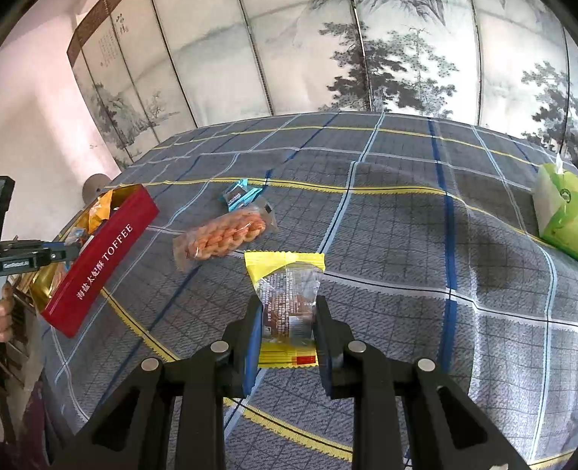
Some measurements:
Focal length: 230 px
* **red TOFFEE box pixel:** (x=99, y=266)
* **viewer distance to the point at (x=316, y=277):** 5 inches.
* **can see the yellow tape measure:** N.
